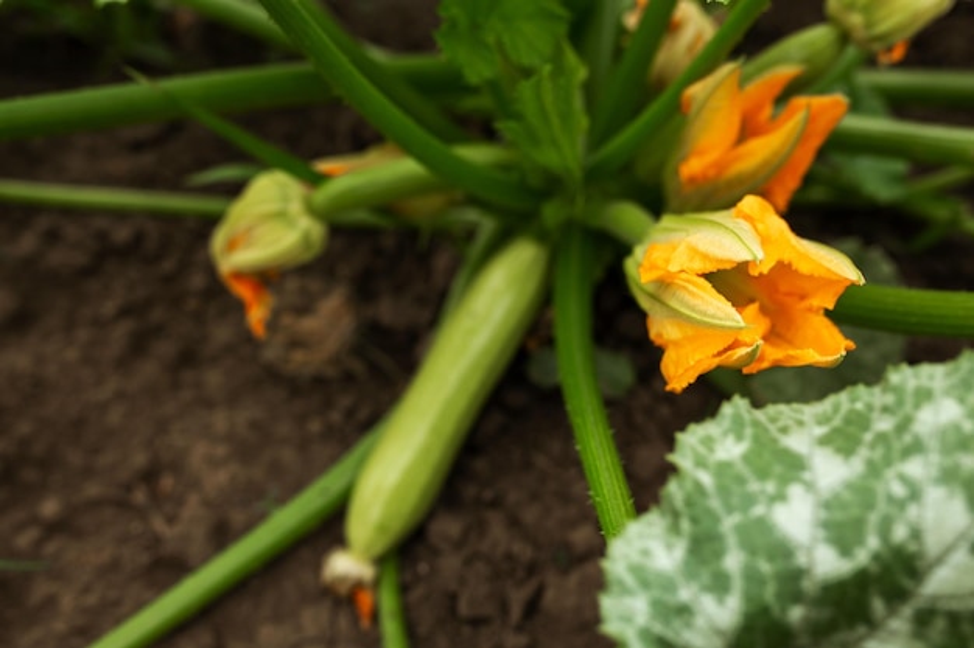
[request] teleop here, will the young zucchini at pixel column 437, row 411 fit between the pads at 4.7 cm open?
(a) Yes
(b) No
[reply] a
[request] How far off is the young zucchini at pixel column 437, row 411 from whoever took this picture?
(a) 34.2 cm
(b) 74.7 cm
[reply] b
